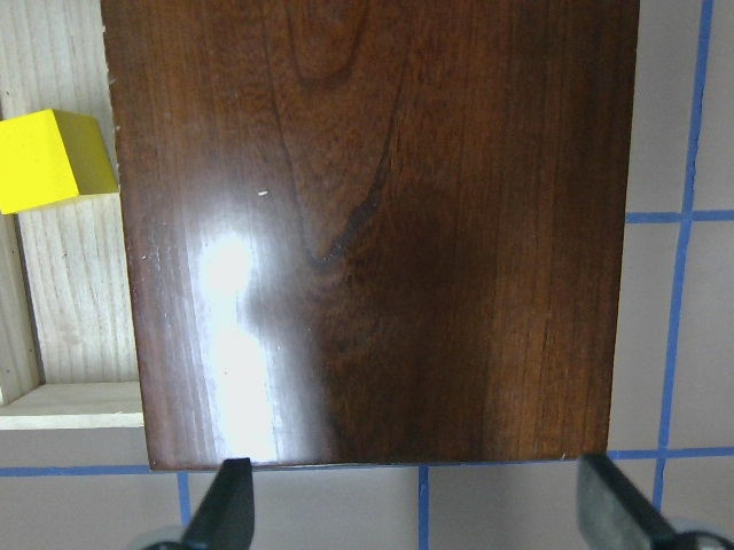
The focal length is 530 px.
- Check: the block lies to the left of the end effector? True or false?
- True.
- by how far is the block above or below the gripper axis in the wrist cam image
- Up: 10.8 centimetres.
